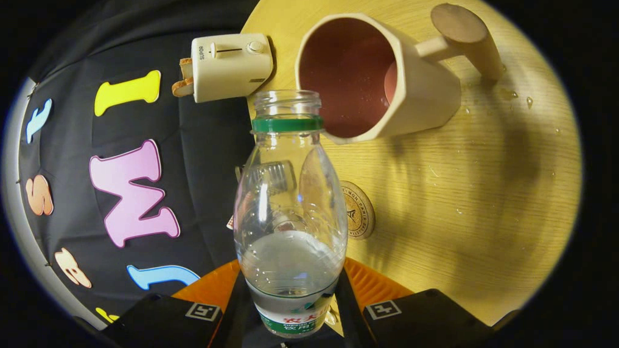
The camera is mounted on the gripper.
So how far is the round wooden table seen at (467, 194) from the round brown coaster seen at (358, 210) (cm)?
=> Approximately 15.0 centimetres.
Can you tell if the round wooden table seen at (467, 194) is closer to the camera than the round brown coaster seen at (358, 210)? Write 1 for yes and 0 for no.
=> 1
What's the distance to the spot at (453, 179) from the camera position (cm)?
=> Approximately 13.0 centimetres.
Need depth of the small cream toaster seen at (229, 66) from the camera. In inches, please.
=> Approximately 11.4 inches.
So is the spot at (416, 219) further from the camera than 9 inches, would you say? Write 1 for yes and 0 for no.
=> 0
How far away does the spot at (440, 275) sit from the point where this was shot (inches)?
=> Approximately 5.7 inches.
